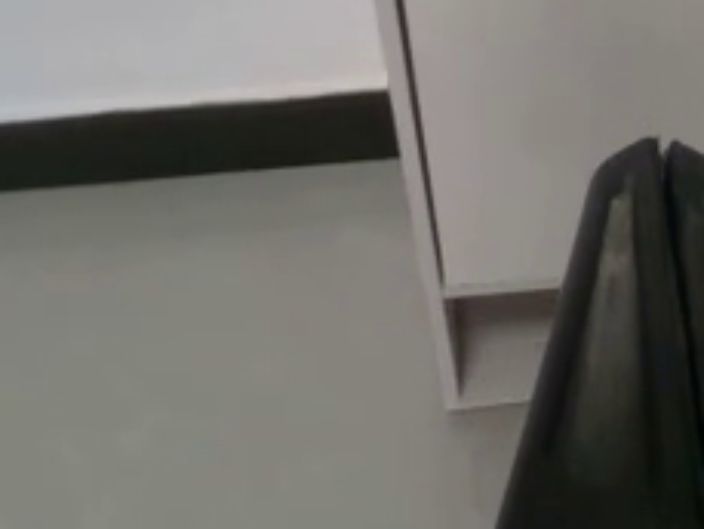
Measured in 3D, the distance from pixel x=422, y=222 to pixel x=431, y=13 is 5 in.
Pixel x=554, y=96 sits 16 in from the camera.
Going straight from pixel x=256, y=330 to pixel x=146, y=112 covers 7 in.
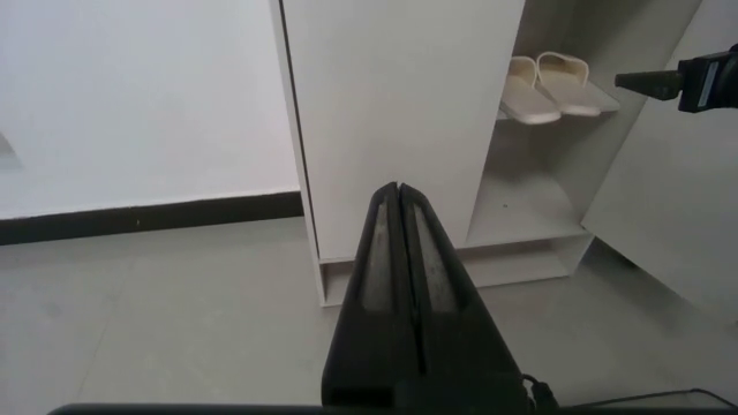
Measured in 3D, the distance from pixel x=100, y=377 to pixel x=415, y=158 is 21 in.
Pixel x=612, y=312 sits 24 in from the camera.
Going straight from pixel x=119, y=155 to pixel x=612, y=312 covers 34 in.
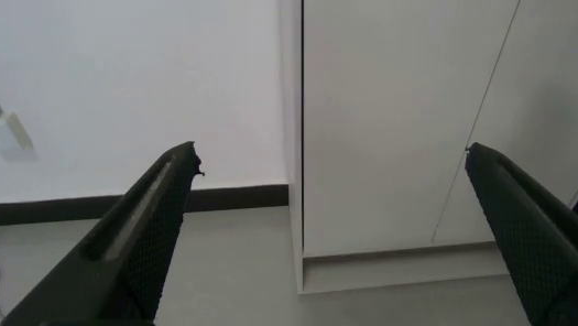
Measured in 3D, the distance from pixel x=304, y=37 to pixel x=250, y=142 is 15 in.
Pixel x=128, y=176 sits 28 in from the camera.
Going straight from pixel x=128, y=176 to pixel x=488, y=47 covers 25 in.
